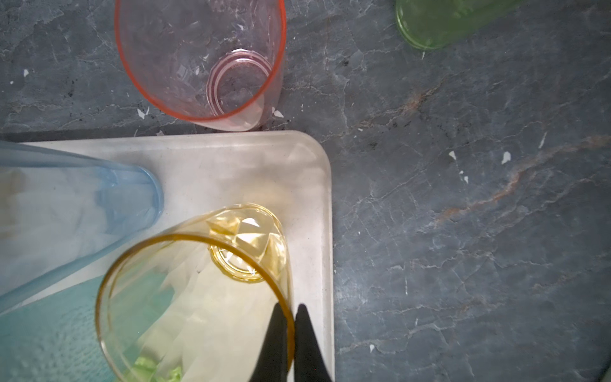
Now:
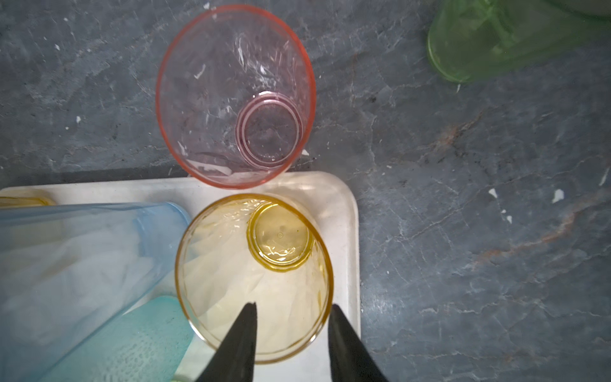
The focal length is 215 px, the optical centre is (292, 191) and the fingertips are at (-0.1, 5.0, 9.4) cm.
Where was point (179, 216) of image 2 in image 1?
[147, 180]
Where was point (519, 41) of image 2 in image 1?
[473, 10]
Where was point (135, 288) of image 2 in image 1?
[93, 236]
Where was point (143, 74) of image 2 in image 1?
[104, 25]
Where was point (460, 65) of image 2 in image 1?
[424, 29]
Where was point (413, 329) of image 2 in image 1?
[382, 286]
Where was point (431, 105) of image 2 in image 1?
[399, 71]
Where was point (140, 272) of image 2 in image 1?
[98, 221]
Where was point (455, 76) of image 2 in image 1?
[420, 42]
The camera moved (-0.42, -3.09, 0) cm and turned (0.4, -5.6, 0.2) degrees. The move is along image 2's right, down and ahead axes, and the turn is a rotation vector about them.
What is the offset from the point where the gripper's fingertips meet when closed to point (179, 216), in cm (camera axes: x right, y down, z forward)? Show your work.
Same point in image 1: (147, 180)
Lens distortion: small
Corrected for the turn = (147, 180) rotated by (-0.4, 5.6, -0.2) degrees = (176, 183)
Disparity in y = 183 - 216 = -33 px
Pixels from centre = 183 - 191 = -8 px
Depth = (focal length · move down - pixels from centre · move ahead) / disparity = (215 · (-3.09) - (-8) · 0) / (-33) = (-664.35 - 0) / (-33) = -664.35 / (-33) = 20.1 cm
Right of the camera ≈ -10.5 cm
Down from the camera ≈ 2.2 cm
Offset = (right, down, depth) - fingertips = (-10.5, 2.2, 20.1) - (-0.1, 5.0, 9.4) = (-10.4, -2.8, 10.7) cm
If I closed now, would that point be between the fingertips? no
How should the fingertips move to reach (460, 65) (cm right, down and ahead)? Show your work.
Same point in image 1: (424, 29)
Lens distortion: small
Corrected for the turn = (424, 29) rotated by (-0.4, 5.6, -0.2) degrees = (453, 20)
Disparity in y = 20 - 65 = -45 px
Pixels from centre = 20 - 191 = -171 px
Depth = (focal length · move down - pixels from centre · move ahead) / disparity = (215 · (-3.09) - (-171) · 0) / (-45) = (-664.35 - 0) / (-45) = -664.35 / (-45) = 14.8 cm
Right of the camera ≈ 11.7 cm
Down from the camera ≈ -8.2 cm
Offset = (right, down, depth) - fingertips = (11.7, -8.2, 14.8) - (-0.1, 5.0, 9.4) = (11.8, -13.2, 5.4) cm
If I closed now, would that point be between the fingertips? no
